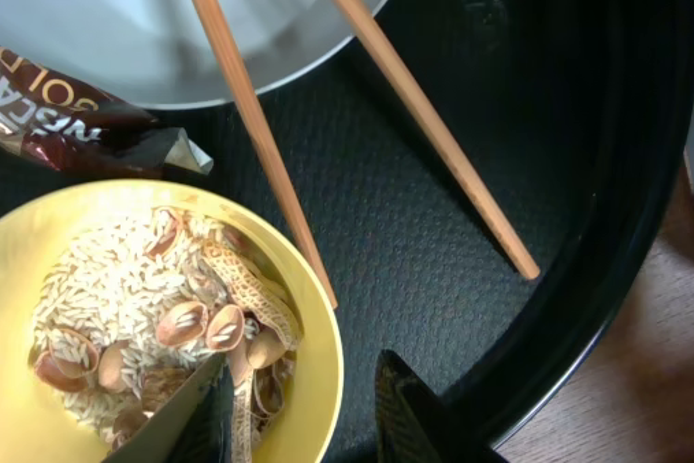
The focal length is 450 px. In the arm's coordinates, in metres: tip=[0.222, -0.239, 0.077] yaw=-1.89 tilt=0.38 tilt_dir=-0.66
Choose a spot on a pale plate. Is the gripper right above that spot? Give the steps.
Pale plate: at (104, 23)
Where the gripper would land: (281, 297)
Offset right in the picture ≈ -0.062 m
Offset up in the picture ≈ 0.096 m
Picture right, in the arm's axes = (cos(yaw), sin(yaw)) = (cos(-1.89), sin(-1.89)) = (-0.314, -0.949)
Picture up, in the arm's axes = (-sin(yaw), cos(yaw)) = (0.949, -0.314)
Move = offset right · picture right + offset up · picture up = -0.062 · (-0.314, -0.949) + 0.096 · (0.949, -0.314) = (0.111, 0.029) m
Target = tip + move = (0.222, -0.239) + (0.111, 0.029) = (0.333, -0.210) m
Distance to move = √(0.111² + 0.029²) = 0.115 m
Lined up (within 0.02 m)? 0.115 ≥ 0.02, so no
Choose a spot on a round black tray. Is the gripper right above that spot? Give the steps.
Round black tray: at (548, 52)
Where the gripper would land: (281, 297)
Offset right in the picture ≈ 0.111 m
Offset up in the picture ≈ 0.094 m
Picture right, in the arm's axes = (cos(yaw), sin(yaw)) = (cos(-1.89), sin(-1.89)) = (-0.314, -0.949)
Picture up, in the arm's axes = (-sin(yaw), cos(yaw)) = (0.949, -0.314)
Move = offset right · picture right + offset up · picture up = 0.111 · (-0.314, -0.949) + 0.094 · (0.949, -0.314) = (0.054, -0.135) m
Target = tip + move = (0.222, -0.239) + (0.054, -0.135) = (0.276, -0.374) m
Distance to move = √(0.054² + (-0.135)²) = 0.145 m
Lined up (within 0.02 m)? 0.145 ≥ 0.02, so no
